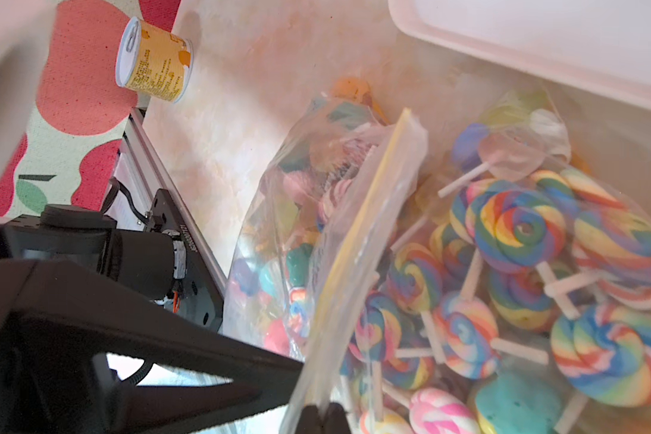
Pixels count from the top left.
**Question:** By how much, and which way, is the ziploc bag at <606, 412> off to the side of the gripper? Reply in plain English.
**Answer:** Roughly 0.078 m to the right for the ziploc bag at <606, 412>.

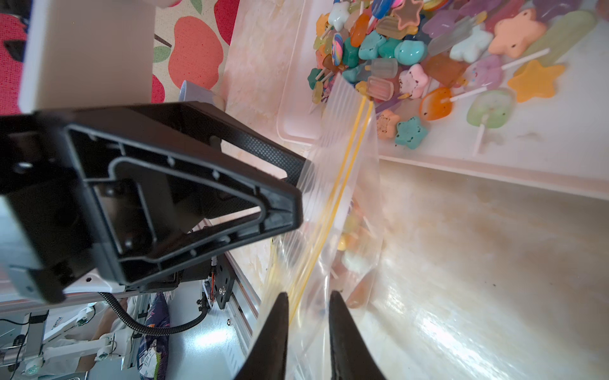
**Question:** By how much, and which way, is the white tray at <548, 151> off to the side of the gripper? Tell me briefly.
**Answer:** Roughly 0.133 m to the right for the white tray.

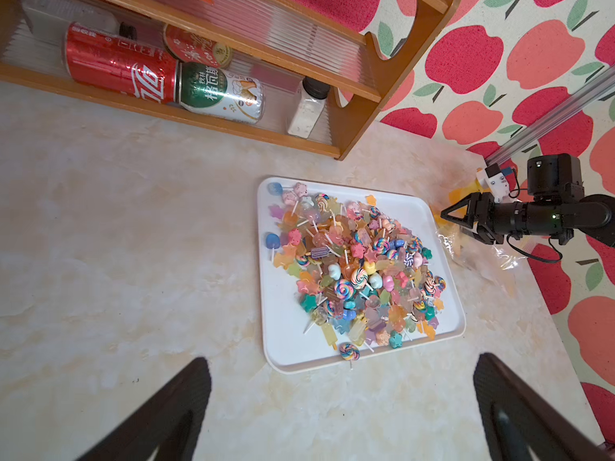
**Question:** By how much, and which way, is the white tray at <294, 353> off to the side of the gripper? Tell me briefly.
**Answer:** Roughly 0.058 m to the left for the white tray.

